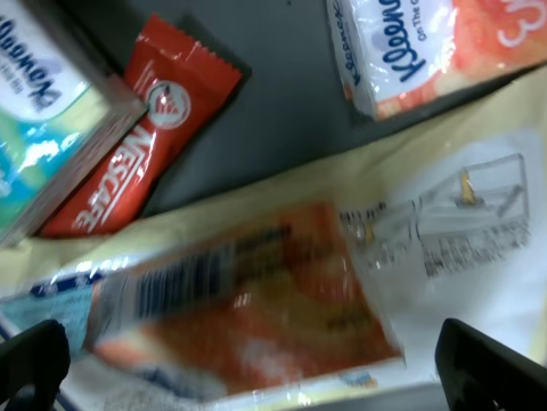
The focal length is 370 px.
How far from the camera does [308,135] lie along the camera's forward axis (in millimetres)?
138

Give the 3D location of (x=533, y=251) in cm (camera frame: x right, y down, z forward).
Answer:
(8.2, 1.5, 12.0)

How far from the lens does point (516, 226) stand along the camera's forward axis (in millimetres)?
116

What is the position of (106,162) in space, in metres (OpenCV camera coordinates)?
(-0.060, -0.015, 0.130)

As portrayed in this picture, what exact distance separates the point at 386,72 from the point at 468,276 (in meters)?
0.071

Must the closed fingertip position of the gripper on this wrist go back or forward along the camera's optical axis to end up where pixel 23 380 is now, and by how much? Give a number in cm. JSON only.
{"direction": "back", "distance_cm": 2.0}

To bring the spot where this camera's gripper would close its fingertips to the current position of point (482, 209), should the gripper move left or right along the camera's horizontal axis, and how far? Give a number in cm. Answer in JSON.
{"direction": "right", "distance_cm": 6.9}

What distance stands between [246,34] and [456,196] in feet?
0.277

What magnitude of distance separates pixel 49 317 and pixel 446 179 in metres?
0.134

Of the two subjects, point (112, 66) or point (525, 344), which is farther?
point (525, 344)

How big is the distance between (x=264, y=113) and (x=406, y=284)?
7.6cm

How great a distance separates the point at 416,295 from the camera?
0.418 feet

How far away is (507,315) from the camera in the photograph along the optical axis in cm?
13.5

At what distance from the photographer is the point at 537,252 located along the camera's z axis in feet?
0.395

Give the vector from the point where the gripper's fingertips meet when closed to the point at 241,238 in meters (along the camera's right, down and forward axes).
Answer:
(-0.003, -0.025, 0.011)

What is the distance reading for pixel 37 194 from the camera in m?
0.108

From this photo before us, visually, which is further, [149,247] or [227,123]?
[227,123]

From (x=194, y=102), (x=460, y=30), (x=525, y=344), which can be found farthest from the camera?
(x=525, y=344)

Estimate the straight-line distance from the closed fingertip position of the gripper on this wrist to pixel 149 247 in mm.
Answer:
41

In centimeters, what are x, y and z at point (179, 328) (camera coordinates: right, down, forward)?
(-2.4, 3.1, 9.1)

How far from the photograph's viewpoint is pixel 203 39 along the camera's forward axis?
0.124 metres

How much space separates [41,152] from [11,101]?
0.015m

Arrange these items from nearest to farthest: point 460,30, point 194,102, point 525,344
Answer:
point 460,30, point 194,102, point 525,344

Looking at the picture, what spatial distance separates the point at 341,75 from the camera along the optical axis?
0.129 metres

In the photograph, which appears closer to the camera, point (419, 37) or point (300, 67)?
point (419, 37)

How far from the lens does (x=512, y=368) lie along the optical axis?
0.070 metres

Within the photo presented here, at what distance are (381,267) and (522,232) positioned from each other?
4.4cm
